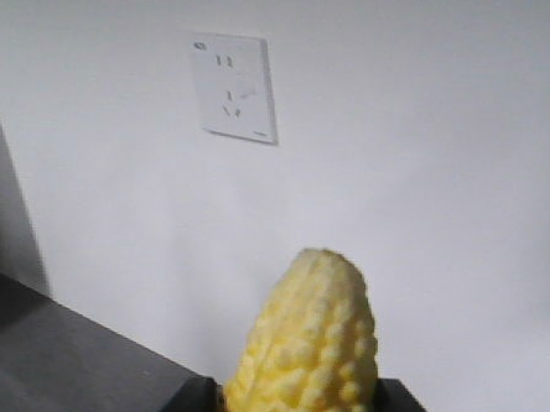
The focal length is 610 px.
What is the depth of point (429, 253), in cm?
50.4
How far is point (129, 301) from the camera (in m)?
0.873
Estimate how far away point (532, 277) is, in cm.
45.6
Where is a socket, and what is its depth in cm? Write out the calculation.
Location: (234, 85)
Opposite edges: (226, 35), (239, 138)
Apparent size = sqrt((239 - 226)^2 + (138 - 35)^2) = 104 px
True size: about 9.2 cm
Distance from the camera = focal length * true size / apparent size = 610 * 9.2 / 104 = 54.0 cm
